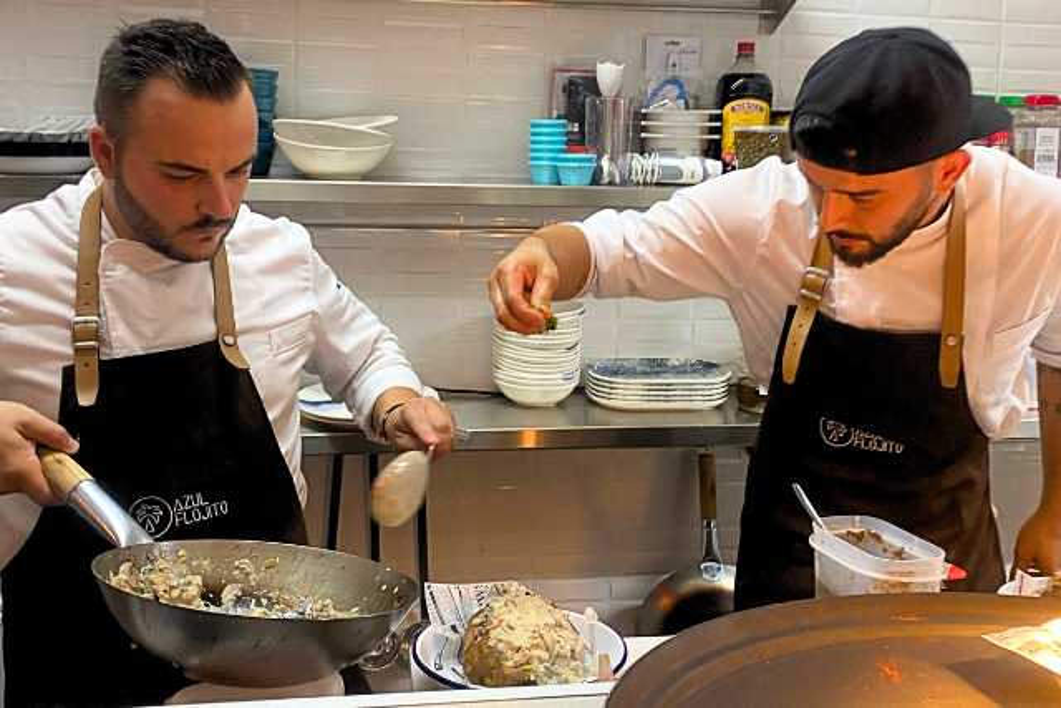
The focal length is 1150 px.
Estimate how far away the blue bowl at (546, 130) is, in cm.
298.8
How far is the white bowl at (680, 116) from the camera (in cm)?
308.4
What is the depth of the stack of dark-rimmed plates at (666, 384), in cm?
304.5
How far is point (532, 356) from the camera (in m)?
3.03
